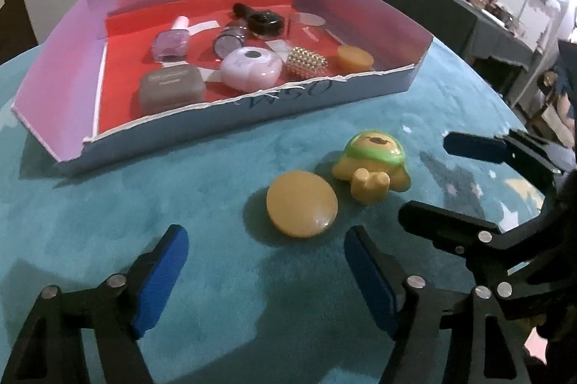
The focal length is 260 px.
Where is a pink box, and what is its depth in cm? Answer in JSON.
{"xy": [56, 103], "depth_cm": 12.9}
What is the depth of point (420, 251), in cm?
13.1
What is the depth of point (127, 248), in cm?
11.8
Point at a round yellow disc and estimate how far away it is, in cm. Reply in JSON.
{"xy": [302, 205], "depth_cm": 12.7}
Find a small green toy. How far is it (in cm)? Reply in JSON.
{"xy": [371, 162], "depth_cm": 12.9}
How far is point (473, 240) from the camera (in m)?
0.081
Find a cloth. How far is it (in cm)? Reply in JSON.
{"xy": [266, 339], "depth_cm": 10.0}
